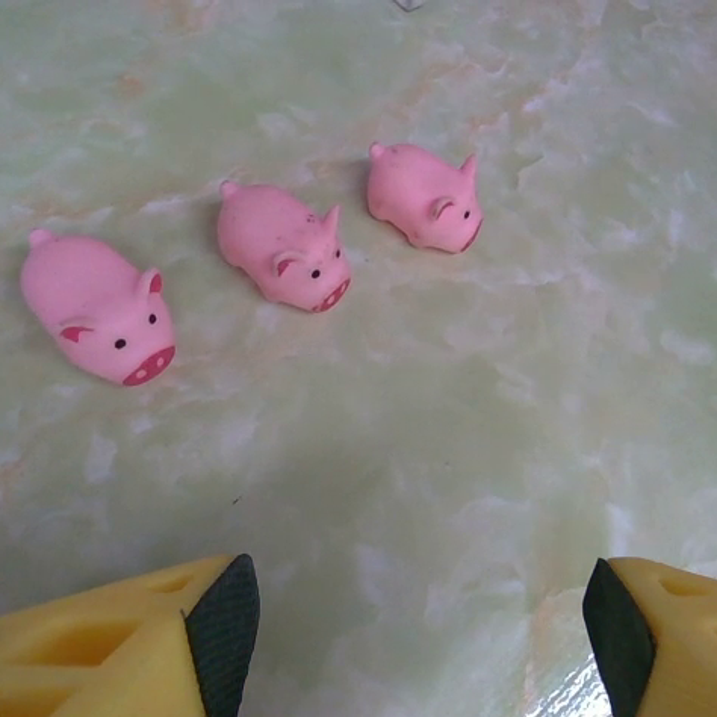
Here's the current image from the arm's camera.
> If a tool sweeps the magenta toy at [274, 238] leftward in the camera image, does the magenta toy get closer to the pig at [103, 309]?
yes
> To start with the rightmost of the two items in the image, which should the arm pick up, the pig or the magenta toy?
the magenta toy
